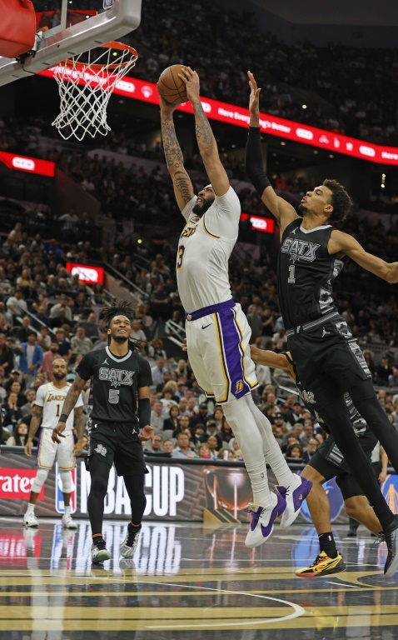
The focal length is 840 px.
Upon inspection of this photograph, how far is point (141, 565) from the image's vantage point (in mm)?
7648

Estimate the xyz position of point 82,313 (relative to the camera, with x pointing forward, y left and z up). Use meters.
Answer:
(20.88, 2.88, 0.15)

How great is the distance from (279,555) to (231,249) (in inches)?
166

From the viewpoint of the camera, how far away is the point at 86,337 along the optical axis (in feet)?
62.8

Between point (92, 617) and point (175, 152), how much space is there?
3938mm

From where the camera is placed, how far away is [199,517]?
15.2m

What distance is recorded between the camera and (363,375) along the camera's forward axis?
6039 millimetres

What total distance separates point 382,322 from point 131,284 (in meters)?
11.0

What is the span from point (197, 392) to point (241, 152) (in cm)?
2022

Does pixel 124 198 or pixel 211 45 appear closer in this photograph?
pixel 124 198

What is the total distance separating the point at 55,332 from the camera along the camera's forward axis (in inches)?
761

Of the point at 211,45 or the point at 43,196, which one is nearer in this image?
the point at 43,196

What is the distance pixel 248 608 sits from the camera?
5266 millimetres

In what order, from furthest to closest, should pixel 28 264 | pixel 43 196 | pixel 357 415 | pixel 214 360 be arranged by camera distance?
1. pixel 43 196
2. pixel 28 264
3. pixel 357 415
4. pixel 214 360

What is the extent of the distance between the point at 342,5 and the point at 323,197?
118 feet

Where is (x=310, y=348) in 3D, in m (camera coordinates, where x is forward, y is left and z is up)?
(6.14, -0.82, -0.21)

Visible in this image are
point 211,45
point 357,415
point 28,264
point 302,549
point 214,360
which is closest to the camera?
point 214,360

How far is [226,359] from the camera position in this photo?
629 cm

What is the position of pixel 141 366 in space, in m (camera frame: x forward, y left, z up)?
(8.69, 0.60, -0.48)

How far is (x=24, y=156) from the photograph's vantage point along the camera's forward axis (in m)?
30.1

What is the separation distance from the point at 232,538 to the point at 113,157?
2332cm

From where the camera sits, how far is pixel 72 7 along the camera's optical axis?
26.1 feet

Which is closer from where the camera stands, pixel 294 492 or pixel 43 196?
pixel 294 492
